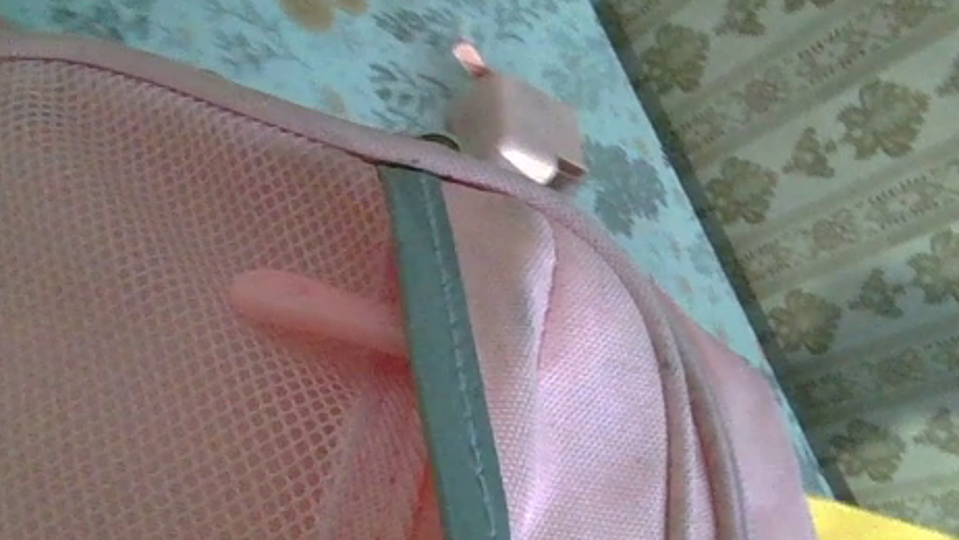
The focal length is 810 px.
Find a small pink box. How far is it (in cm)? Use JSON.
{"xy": [515, 127], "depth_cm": 50.4}
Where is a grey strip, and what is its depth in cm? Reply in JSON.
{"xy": [449, 410], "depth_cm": 9.9}
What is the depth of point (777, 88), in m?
0.721
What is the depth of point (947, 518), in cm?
75.7
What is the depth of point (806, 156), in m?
0.725
